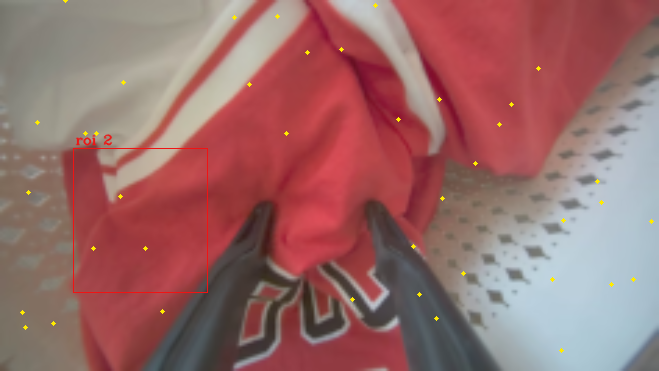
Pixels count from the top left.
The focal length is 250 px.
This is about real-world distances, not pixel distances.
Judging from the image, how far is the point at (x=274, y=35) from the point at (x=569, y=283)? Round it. The distance is about 14 centimeters.
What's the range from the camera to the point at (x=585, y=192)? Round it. About 10 centimeters from the camera.
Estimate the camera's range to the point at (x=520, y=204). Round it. Its depth is about 12 centimeters.
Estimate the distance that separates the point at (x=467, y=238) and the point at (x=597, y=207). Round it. About 6 centimeters apart.
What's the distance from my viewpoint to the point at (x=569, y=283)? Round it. Estimated at 9 centimeters.
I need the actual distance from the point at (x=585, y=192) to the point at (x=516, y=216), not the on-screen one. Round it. The distance is about 3 centimeters.
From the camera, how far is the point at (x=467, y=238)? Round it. Somewhere near 14 centimeters.
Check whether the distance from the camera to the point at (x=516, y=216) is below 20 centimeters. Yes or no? Yes.
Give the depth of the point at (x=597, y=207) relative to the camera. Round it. 9 centimeters from the camera.
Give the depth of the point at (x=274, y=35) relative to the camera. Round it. 8 centimeters.
